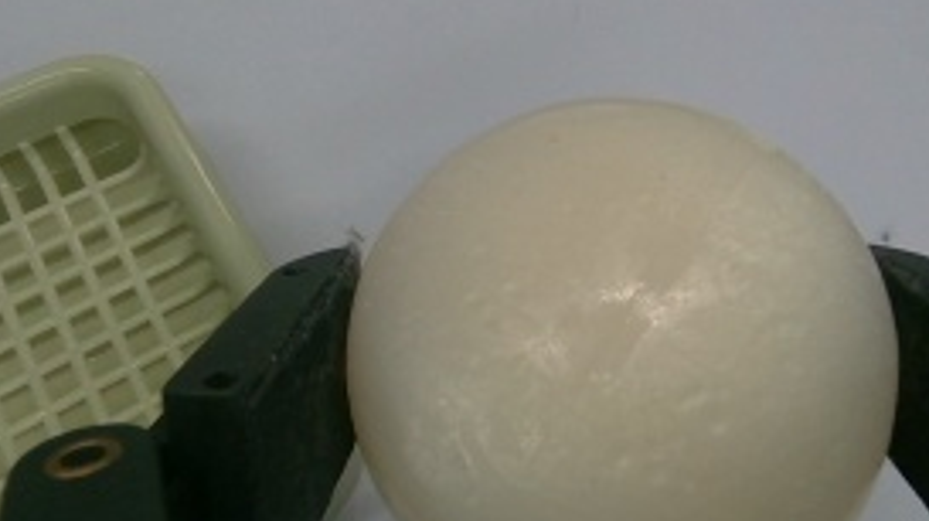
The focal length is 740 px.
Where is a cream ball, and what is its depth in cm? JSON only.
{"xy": [624, 335], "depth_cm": 7.3}
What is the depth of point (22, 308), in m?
0.163
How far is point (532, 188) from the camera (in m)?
0.082
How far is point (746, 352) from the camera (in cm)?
7.4
